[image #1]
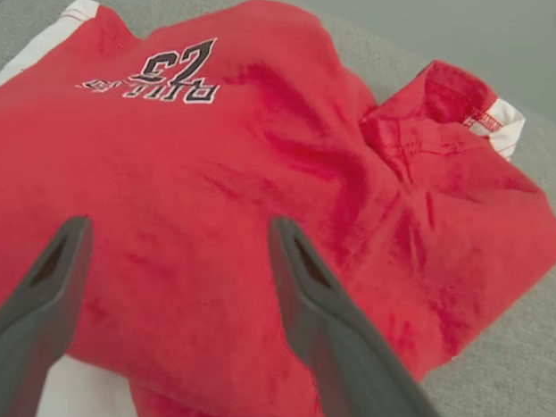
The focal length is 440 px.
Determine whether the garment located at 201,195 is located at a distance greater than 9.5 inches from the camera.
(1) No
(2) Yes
1

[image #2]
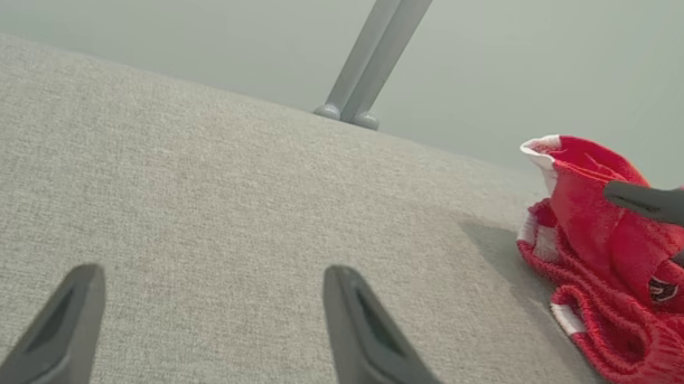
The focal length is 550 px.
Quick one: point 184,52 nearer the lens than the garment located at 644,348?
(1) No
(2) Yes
1

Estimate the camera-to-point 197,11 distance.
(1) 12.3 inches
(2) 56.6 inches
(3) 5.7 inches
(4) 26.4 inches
4

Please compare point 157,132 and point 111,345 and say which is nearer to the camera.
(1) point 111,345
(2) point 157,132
1

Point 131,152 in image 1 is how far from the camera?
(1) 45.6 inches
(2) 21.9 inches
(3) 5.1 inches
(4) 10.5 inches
3

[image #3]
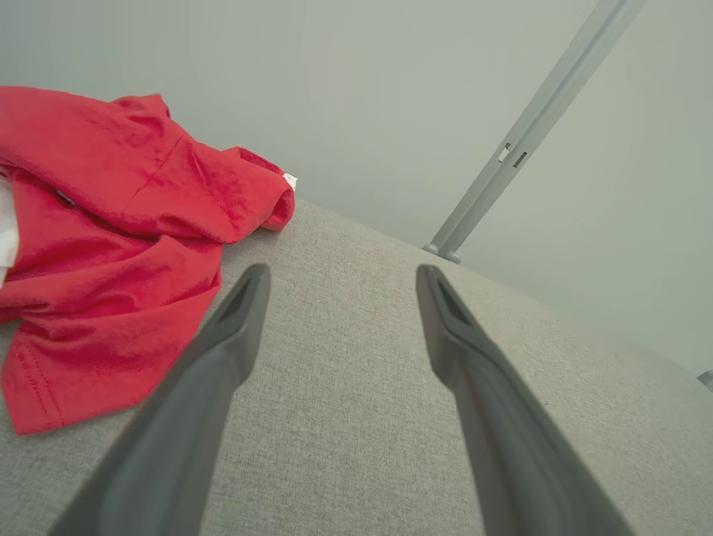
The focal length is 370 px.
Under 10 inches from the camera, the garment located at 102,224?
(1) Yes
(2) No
1

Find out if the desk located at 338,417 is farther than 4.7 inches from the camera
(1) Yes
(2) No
1

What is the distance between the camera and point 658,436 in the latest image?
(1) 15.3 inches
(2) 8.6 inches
1

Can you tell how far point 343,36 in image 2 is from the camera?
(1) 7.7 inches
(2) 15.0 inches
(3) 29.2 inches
3

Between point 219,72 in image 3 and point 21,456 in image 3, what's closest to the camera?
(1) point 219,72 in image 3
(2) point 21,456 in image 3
2

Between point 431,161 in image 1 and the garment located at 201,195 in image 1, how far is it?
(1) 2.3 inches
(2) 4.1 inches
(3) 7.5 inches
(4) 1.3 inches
2

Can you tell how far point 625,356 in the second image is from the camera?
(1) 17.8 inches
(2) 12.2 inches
2

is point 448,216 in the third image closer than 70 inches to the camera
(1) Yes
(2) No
1

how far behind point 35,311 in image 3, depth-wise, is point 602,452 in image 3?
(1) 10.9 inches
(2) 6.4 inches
2

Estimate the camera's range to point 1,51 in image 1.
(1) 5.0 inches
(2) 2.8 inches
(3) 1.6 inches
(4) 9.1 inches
4

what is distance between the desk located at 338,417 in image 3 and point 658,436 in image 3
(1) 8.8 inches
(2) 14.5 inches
2

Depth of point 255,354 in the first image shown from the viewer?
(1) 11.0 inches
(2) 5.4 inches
2

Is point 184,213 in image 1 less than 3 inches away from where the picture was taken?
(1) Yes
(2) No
2

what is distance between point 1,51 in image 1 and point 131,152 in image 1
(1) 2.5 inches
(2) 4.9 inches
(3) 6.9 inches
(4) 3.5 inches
3

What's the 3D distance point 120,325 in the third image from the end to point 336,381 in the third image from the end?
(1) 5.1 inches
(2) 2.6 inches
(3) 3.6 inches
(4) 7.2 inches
2

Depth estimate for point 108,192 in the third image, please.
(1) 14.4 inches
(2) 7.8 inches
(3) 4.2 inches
2

